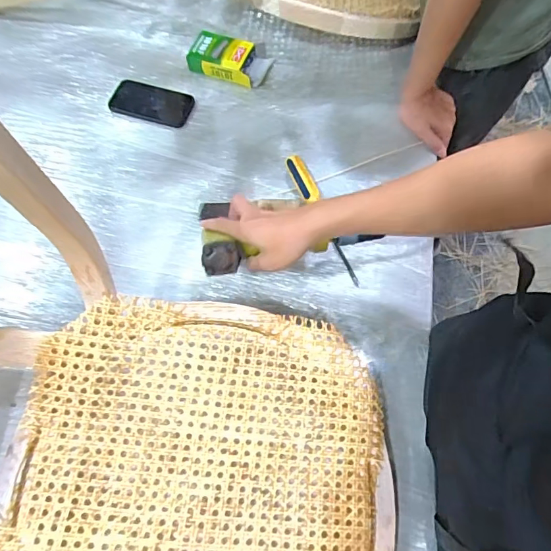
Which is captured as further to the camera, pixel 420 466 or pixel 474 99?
pixel 474 99

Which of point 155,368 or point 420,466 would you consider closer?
point 155,368

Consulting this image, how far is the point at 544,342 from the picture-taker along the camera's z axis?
0.337 metres

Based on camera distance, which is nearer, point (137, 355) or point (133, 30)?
point (137, 355)

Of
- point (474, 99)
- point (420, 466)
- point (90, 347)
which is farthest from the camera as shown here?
point (474, 99)

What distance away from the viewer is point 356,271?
2.243 feet

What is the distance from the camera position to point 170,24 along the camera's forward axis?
2.858 feet

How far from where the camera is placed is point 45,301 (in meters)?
0.669

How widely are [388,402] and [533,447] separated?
1.010 feet

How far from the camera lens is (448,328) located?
0.615m

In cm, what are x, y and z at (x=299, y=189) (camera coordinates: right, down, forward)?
(4.0, -13.9, 72.7)

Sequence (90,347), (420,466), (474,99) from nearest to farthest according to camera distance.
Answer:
(90,347), (420,466), (474,99)

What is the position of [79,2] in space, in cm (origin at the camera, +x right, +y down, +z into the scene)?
(-38.7, -54.1, 88.7)

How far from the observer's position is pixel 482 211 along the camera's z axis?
1.382ft

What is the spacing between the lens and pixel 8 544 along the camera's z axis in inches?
18.72

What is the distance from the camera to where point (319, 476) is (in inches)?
21.46

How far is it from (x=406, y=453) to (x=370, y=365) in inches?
4.82

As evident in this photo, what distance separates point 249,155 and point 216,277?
22.8 centimetres

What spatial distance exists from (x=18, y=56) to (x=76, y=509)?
0.810 metres

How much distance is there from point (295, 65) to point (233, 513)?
74.5cm

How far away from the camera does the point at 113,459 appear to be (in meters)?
0.520

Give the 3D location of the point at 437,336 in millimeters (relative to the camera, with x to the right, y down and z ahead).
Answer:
(225, 84, 623)

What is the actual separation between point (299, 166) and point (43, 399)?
486 mm
